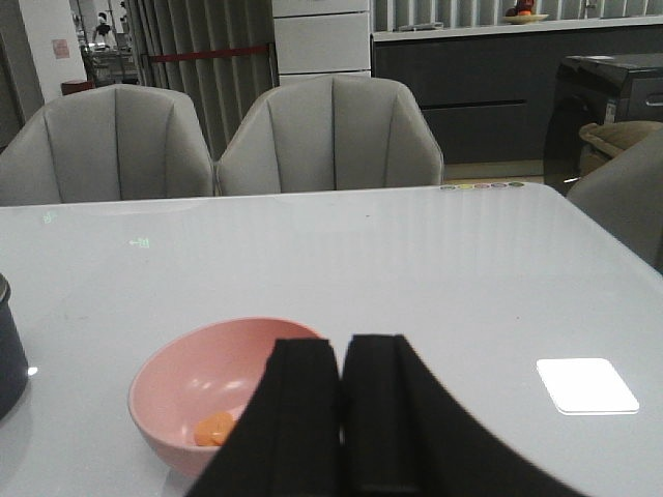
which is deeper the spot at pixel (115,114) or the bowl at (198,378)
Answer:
The spot at pixel (115,114)
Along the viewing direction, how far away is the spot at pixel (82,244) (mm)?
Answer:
Approximately 733 millimetres
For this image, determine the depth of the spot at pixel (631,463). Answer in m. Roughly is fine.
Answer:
Approximately 0.33 metres
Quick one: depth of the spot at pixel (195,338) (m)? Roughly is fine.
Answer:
Approximately 0.39 metres
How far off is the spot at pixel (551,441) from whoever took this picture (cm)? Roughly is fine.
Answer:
Approximately 35 centimetres
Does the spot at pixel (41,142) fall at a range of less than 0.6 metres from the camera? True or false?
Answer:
False
